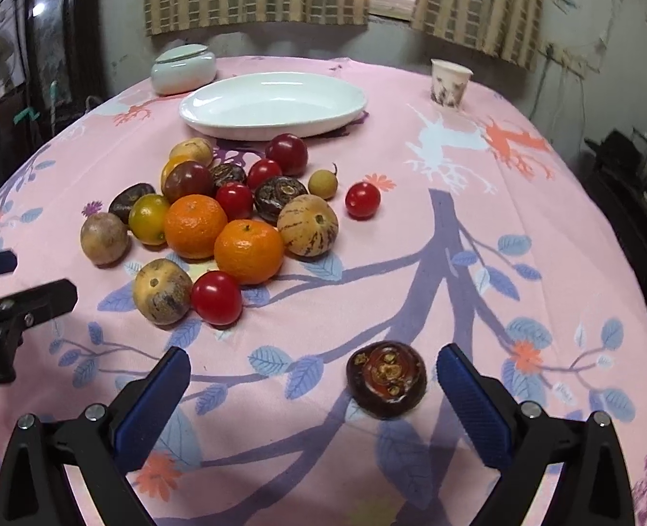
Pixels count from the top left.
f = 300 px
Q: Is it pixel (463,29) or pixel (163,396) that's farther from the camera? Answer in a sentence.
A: Pixel (463,29) is further away.
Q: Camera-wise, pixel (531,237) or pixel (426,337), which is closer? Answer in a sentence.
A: The nearer one is pixel (426,337).
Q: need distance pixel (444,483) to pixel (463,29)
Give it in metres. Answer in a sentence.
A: It's about 1.093m.
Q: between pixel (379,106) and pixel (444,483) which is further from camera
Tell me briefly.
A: Farther: pixel (379,106)
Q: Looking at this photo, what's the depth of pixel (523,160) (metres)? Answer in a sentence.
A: It's roughly 0.328m from the lens.
